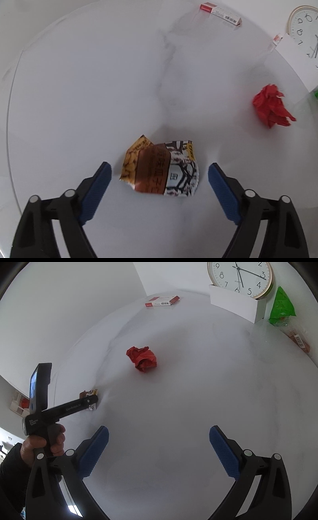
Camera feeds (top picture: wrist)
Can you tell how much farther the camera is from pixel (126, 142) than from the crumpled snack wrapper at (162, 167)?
2.8 cm

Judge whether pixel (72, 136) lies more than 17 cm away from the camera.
no

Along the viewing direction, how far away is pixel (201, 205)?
11.6 cm

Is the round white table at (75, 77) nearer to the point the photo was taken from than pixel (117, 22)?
yes

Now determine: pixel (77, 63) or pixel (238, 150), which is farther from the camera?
pixel (77, 63)

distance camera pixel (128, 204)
11.1 cm

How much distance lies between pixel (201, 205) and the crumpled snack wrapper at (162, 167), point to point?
5.9 cm

